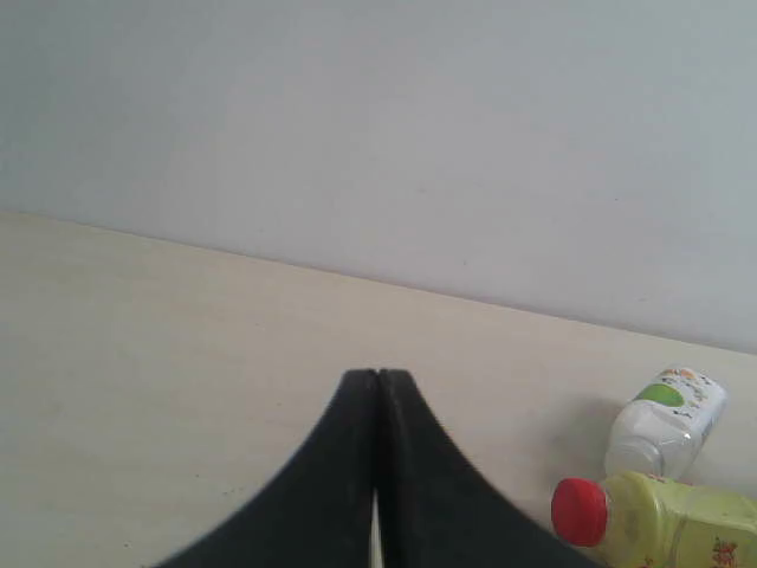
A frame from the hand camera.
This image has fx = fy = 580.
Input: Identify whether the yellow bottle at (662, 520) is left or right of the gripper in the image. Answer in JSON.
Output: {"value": "right"}
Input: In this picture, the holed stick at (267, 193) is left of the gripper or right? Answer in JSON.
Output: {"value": null}
